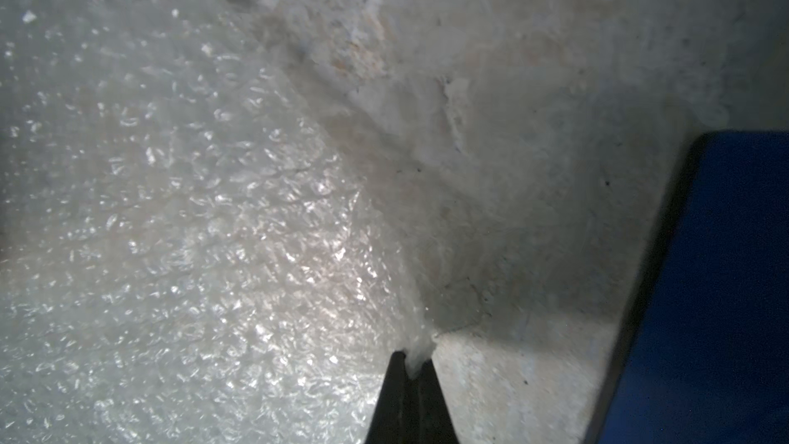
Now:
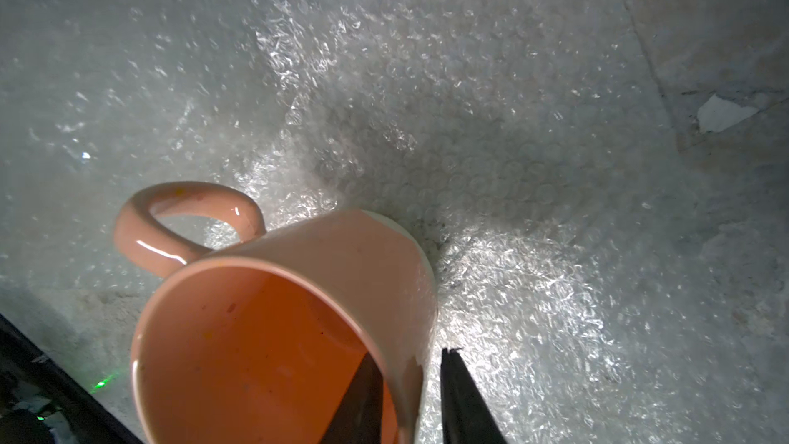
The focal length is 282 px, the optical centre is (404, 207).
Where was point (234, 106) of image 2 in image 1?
out of view
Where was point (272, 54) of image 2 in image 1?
out of view
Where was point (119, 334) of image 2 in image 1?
out of view
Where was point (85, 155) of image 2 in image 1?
out of view
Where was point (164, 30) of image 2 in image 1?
out of view
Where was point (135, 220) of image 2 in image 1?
out of view
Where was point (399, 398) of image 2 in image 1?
moved
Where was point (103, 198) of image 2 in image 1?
out of view
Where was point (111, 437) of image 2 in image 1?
out of view
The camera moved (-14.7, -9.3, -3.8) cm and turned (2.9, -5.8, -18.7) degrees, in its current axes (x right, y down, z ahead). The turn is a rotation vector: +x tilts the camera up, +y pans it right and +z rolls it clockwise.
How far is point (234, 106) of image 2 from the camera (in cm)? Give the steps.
Match in image 1: out of view, so can't triangulate
Estimated depth ≈ 17.7 cm
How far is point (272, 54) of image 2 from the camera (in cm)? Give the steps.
Match in image 1: out of view, so can't triangulate
Estimated depth ≈ 16.8 cm
